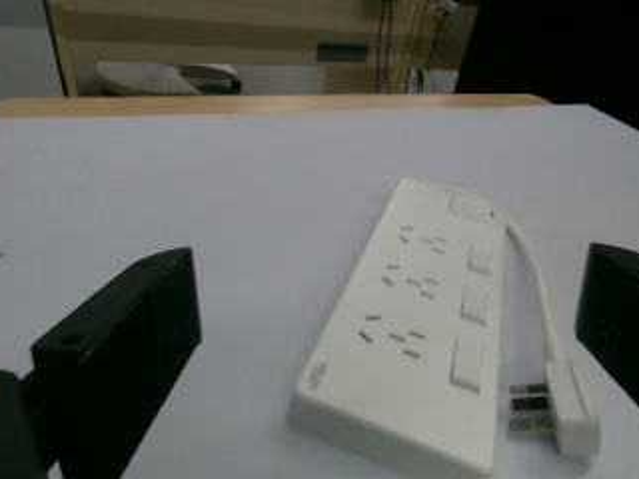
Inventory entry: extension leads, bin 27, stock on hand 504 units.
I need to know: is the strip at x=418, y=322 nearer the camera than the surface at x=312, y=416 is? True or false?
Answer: False
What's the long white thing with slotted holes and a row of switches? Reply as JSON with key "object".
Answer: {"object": "power strip"}
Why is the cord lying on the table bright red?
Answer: It isn't red, the cord is white.
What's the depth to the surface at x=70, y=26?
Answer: Approximately 1.244 m
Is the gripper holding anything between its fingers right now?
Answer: No, the gripper fingers are open with nothing clamped between them.
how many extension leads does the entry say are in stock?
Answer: The entry lists 504 units in stock.
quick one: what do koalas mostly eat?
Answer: Koalas mostly eat eucalyptus leaves.
